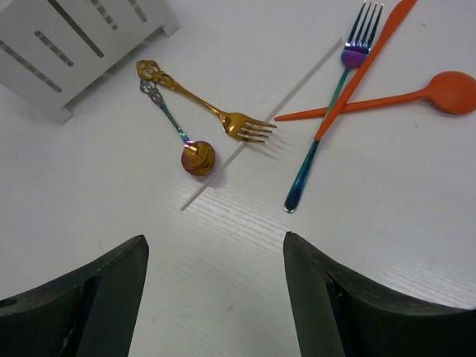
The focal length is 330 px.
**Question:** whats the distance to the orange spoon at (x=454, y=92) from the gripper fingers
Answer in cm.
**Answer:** I'd put it at 25.6 centimetres.

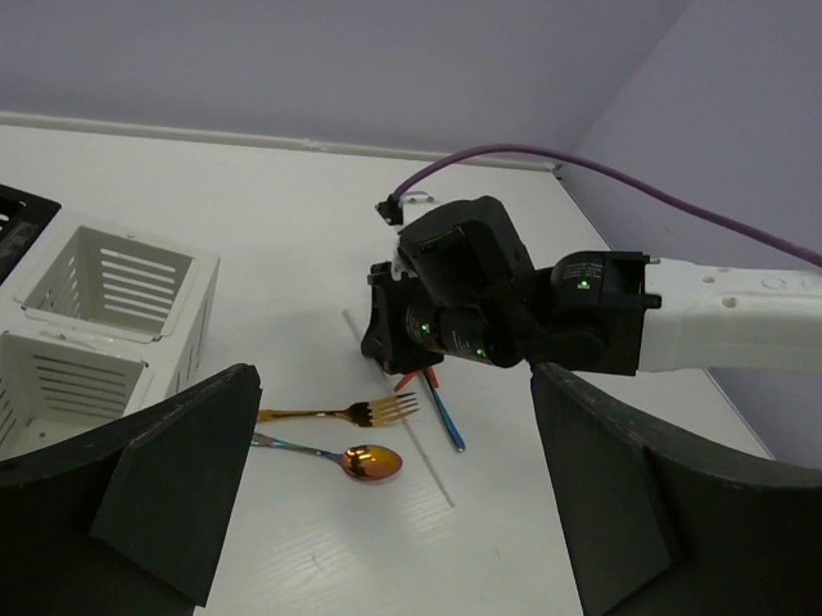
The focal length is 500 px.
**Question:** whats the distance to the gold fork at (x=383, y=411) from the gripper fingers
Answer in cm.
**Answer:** I'd put it at 35.5 centimetres.

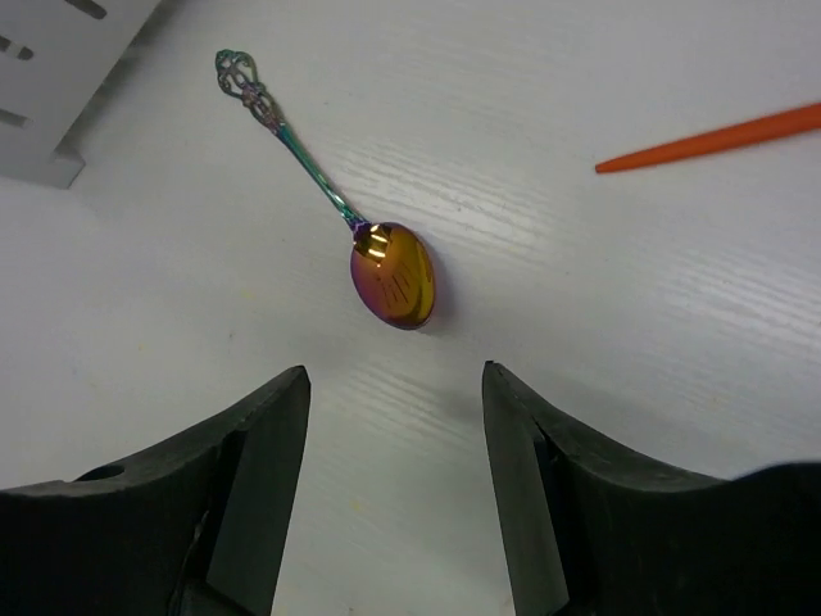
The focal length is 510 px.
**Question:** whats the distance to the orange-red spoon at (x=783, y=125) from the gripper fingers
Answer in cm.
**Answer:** I'd put it at 15.7 centimetres.

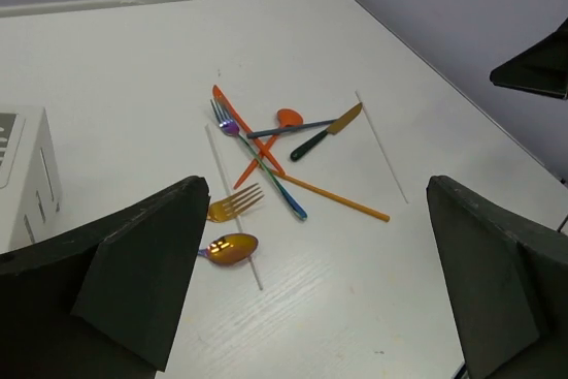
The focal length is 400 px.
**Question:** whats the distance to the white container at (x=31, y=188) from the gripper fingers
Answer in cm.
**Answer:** I'd put it at 26.3 centimetres.

